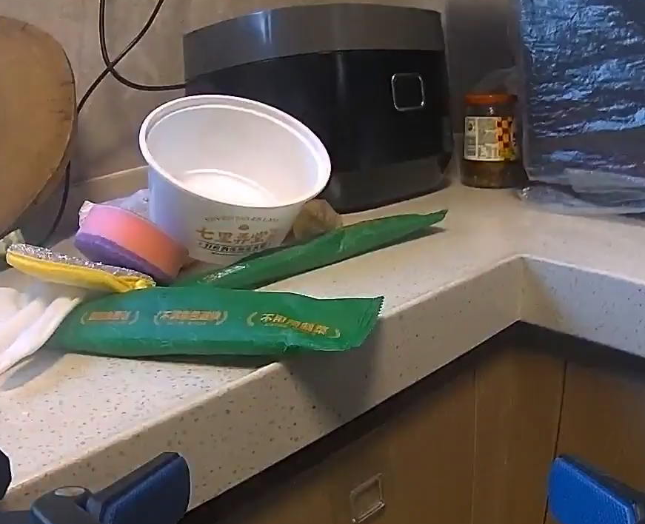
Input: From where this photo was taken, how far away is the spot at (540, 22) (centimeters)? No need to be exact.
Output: 47 centimeters.
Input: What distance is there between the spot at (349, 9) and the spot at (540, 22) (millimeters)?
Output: 187 millimeters.
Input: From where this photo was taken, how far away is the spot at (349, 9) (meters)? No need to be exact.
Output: 0.52 meters.
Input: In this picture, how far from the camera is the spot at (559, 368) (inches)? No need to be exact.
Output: 16 inches.
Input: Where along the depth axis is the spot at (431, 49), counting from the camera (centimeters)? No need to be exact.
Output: 57 centimeters.
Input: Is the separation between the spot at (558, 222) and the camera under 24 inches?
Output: Yes.
